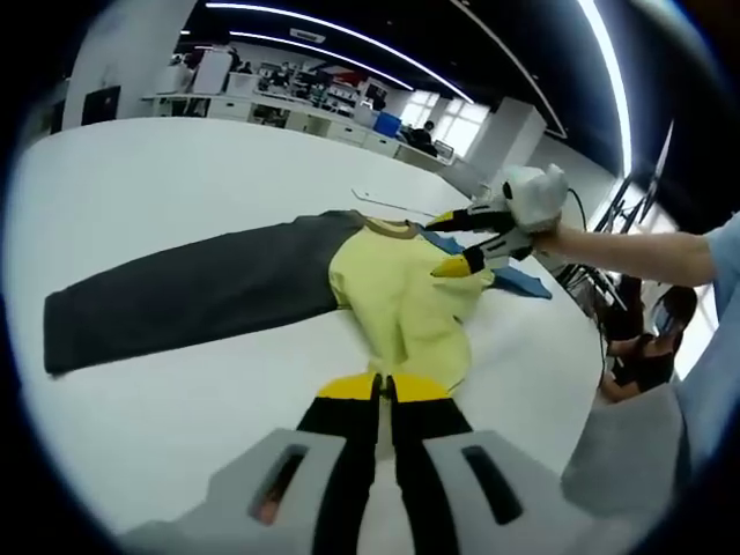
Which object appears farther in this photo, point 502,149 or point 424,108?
point 424,108

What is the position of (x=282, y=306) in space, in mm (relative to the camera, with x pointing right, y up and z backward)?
(-86, -30, -202)

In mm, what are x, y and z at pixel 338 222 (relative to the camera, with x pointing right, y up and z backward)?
(-63, 74, -351)

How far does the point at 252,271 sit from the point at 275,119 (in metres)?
4.98

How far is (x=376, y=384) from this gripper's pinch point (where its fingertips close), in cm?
2.4

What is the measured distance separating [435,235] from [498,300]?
0.599 feet

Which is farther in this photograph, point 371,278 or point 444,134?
point 444,134

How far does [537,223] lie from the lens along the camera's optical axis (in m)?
0.23

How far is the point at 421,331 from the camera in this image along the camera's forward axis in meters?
0.23

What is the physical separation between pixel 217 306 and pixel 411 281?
0.22m

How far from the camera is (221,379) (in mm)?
133

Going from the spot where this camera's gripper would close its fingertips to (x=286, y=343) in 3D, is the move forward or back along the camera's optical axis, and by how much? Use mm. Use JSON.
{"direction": "forward", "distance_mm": 57}

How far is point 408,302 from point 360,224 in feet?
0.55

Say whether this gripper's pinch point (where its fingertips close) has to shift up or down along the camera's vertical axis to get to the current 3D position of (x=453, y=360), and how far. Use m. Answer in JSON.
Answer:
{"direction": "down", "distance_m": 0.032}

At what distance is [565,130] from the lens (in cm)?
294.1

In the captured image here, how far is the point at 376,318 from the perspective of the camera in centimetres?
23.2

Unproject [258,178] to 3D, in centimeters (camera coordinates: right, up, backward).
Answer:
(-22.4, 17.3, -38.3)

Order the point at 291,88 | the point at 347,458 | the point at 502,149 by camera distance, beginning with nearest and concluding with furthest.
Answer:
1. the point at 347,458
2. the point at 502,149
3. the point at 291,88

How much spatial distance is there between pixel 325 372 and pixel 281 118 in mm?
5091

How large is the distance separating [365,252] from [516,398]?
26.7cm

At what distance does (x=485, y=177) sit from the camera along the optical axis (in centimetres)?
380.7

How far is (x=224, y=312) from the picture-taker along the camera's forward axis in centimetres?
16.8

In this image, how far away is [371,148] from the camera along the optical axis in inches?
89.59

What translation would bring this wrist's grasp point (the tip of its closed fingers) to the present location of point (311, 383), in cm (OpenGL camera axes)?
(-4.9, -3.2, -4.0)

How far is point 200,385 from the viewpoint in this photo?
122 mm

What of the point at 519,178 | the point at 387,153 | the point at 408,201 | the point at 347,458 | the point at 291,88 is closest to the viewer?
the point at 347,458

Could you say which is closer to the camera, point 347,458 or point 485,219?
point 347,458
